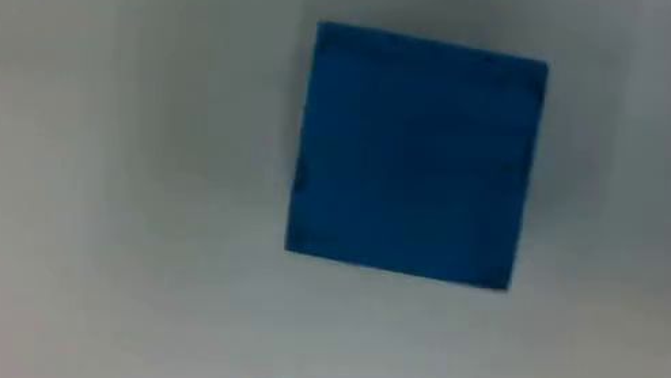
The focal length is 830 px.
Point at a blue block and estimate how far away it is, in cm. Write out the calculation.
Location: (420, 127)
Edge pixels: (394, 271), (435, 42)
Size in pixels = √((435 − 394)² + (271 − 42)²) = 233 px
Real size ≈ 5.0 cm
Distance = focal length × real size / size in pixels = 830 × 5.0 / 233 = 17.8 cm
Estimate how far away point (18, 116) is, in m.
0.226
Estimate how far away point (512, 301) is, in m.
0.228
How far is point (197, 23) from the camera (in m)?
0.223
